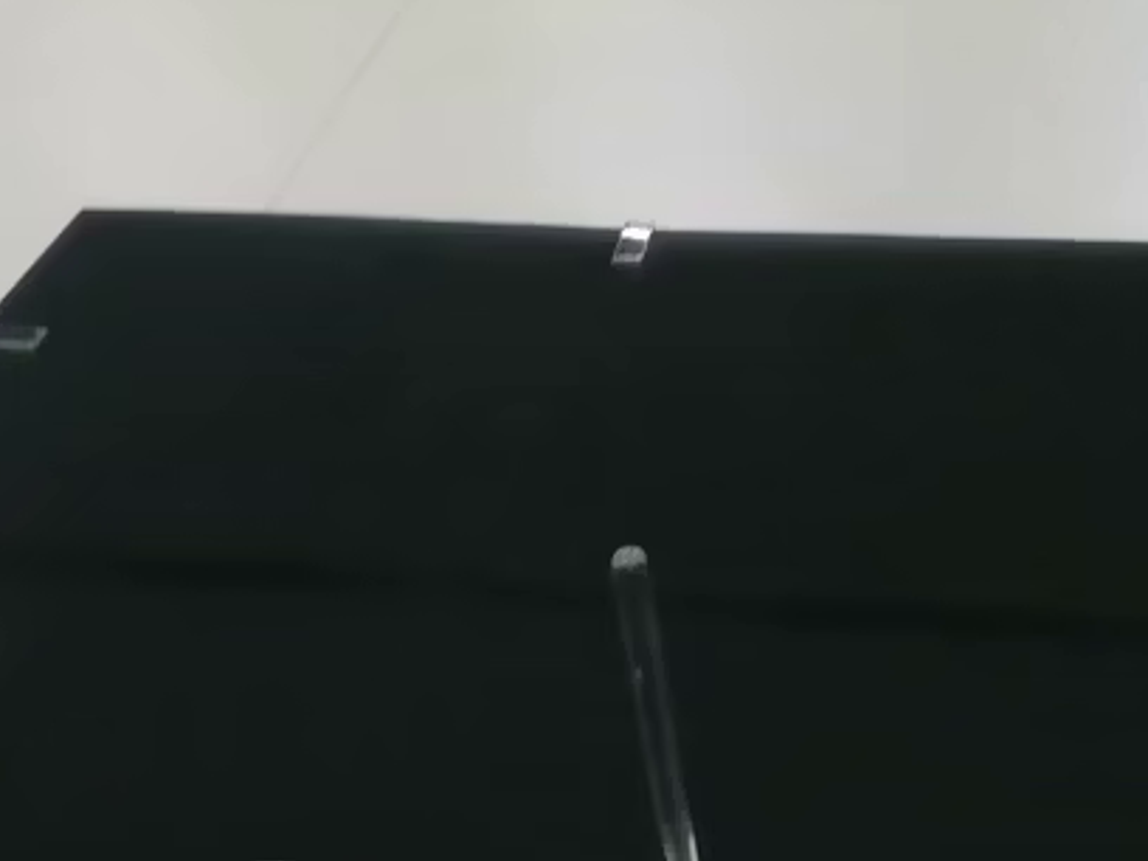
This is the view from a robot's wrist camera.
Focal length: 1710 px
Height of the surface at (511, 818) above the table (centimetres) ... 0.0
